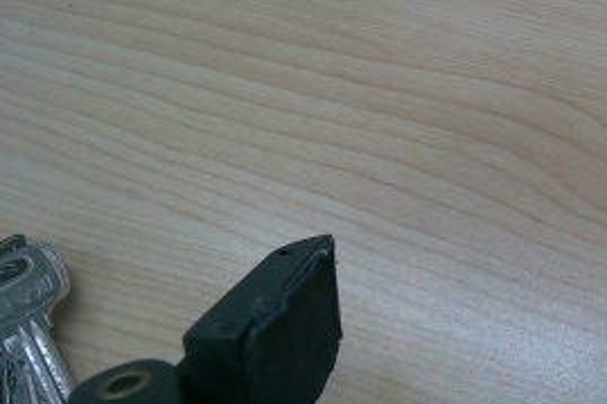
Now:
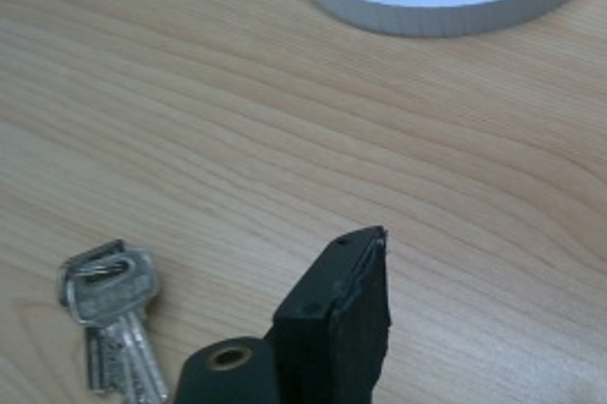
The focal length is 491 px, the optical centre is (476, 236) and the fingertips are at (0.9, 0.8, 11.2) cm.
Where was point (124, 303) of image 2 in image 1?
[24, 309]
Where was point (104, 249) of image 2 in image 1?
[2, 246]
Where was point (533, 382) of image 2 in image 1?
[529, 362]
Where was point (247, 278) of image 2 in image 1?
[179, 267]
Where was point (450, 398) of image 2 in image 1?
[429, 390]
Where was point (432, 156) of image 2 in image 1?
[391, 107]
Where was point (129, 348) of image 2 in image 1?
[33, 364]
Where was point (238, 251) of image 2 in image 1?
[167, 236]
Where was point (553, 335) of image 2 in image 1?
[550, 303]
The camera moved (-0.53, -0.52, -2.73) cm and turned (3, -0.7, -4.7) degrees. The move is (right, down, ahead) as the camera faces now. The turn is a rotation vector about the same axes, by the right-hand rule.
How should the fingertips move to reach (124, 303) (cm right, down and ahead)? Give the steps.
Same point in image 1: (24, 309)
Lens distortion: small
Corrected for the turn = (24, 309) rotated by (-3, 0.7, 4.7) degrees = (26, 297)
Disparity in x = 26 - 124 = -98 px
Pixels from centre = 26 - 476 = -450 px
Depth = (focal length · move right - pixels from centre · move ahead) / disparity = (491 · (-0.53) - (-450) · (-2.73)) / (-98) = (-260.23 - 1228.5) / (-98) = -1488.73 / (-98) = 15.2 cm
Right of the camera = (x - centre x) · depth / focal length = (124 - 476) · 15.2 / 491 = -10.9 cm
Down from the camera = (y - centre y) · depth / focal length = (303 - 236) · 15.2 / 491 = 2.1 cm
Offset = (right, down, depth) - fingertips = (-10.9, 2.1, 15.2) - (0.9, 0.8, 11.2) = (-11.8, 1.3, 4.0) cm
Would closing now pinch that exact spot? no
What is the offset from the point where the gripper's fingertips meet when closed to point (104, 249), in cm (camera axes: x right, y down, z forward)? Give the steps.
Same point in image 1: (2, 246)
Lens distortion: small
Corrected for the turn = (2, 246) rotated by (-3, 0.7, 4.7) degrees = (13, 233)
Disparity in x = 13 - 104 = -91 px
Pixels from centre = 13 - 476 = -463 px
Depth = (focal length · move right - pixels from centre · move ahead) / disparity = (491 · (-0.53) - (-463) · (-2.73)) / (-91) = (-260.23 - 1263.99) / (-91) = -1524.22 / (-91) = 16.7 cm
Right of the camera ≈ -12.8 cm
Down from the camera ≈ 0.5 cm
Offset = (right, down, depth) - fingertips = (-12.8, 0.5, 16.7) - (0.9, 0.8, 11.2) = (-13.7, -0.3, 5.5) cm
Would closing now pinch that exact spot? no
